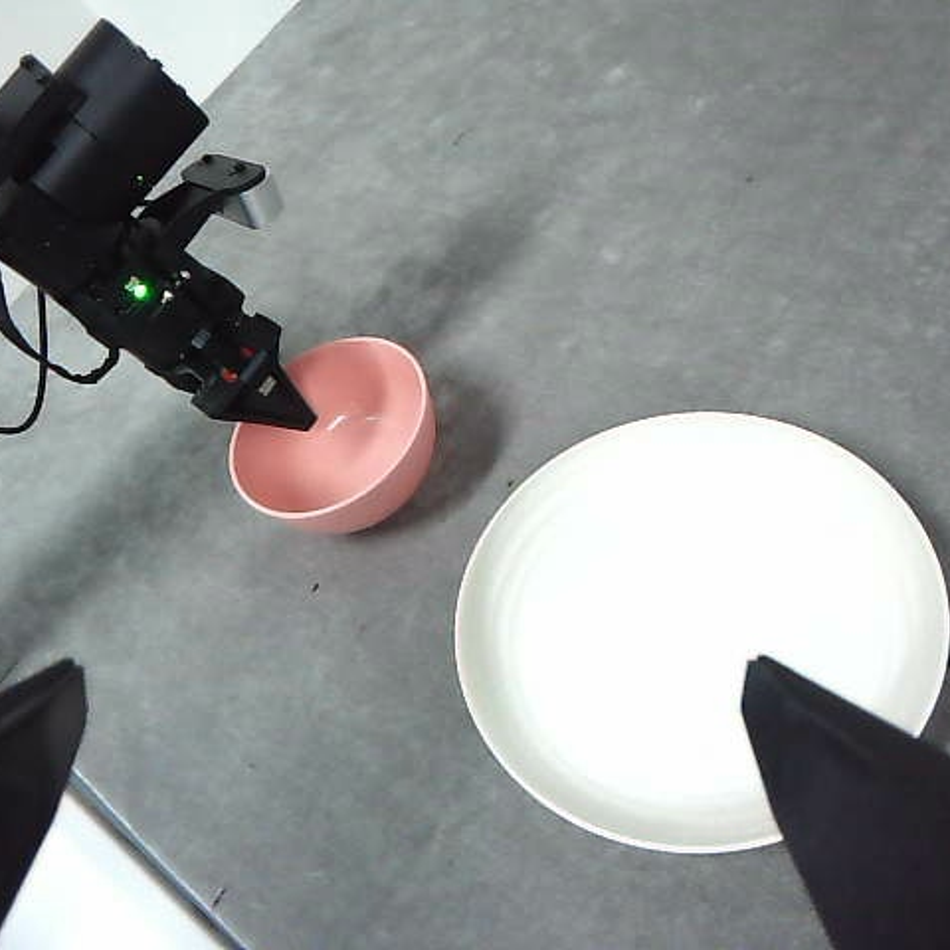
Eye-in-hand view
| the white plate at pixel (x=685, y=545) separation from fingertips | 323 mm |
| the bowl at pixel (x=339, y=475) distance along gripper axis | 383 mm |
| L/R offset from the fingertips to the bowl at pixel (x=339, y=475) | left by 44 mm |
